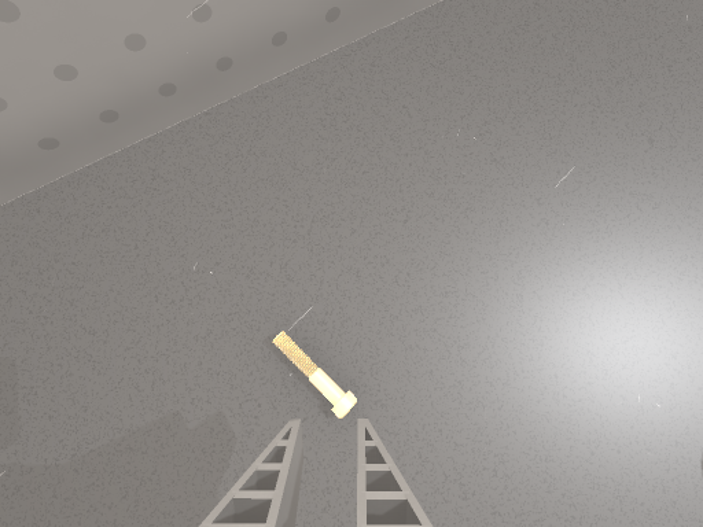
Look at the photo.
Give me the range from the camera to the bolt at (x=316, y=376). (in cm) About 20.1 cm
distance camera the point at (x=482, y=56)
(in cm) About 25.6 cm
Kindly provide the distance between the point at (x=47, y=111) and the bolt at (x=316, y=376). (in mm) About 211 mm
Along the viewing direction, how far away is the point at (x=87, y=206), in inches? About 9.3 in
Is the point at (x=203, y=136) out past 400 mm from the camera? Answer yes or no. No
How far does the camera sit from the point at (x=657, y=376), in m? About 0.209 m
